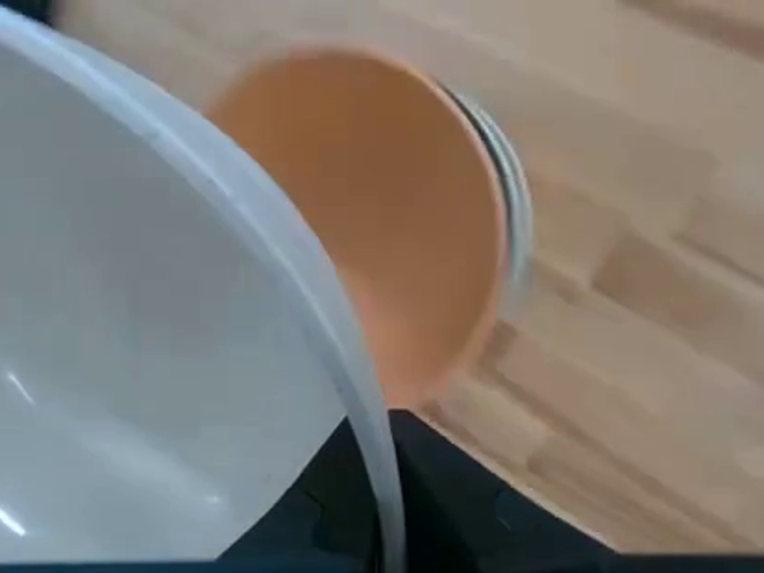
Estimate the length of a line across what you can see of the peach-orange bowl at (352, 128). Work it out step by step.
True size ~ 13.1 cm
Edge pixels: (300, 51), (482, 341)
Apparent size = sqrt((482 - 300)**2 + (341 - 51)**2) = 342 px
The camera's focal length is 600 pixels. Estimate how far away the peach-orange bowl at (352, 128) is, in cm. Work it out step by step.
Distance = focal length * true size / apparent size = 600 * 13.1 / 342 = 23.0 cm
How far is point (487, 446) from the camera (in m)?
0.42
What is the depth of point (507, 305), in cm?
38.7
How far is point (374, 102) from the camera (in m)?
0.23
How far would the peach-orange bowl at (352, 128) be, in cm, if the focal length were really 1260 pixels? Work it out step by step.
Distance = focal length * true size / apparent size = 1260 * 13.1 / 342 = 48.3 cm
